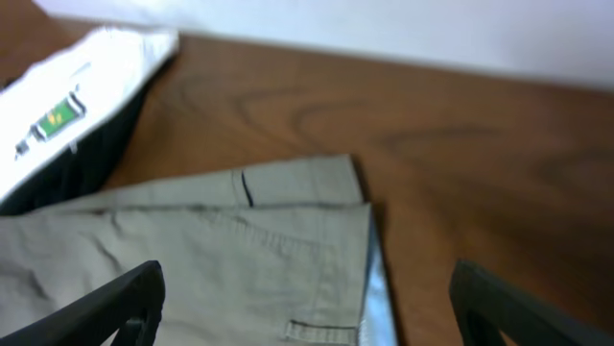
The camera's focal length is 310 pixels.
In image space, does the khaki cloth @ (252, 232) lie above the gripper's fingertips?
yes

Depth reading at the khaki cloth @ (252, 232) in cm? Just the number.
28.9

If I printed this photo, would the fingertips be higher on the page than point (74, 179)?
no

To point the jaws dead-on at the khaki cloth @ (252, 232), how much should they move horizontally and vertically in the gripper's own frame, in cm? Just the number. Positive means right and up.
[-4.9, -10.0]

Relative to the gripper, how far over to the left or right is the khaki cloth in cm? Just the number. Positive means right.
-4.9

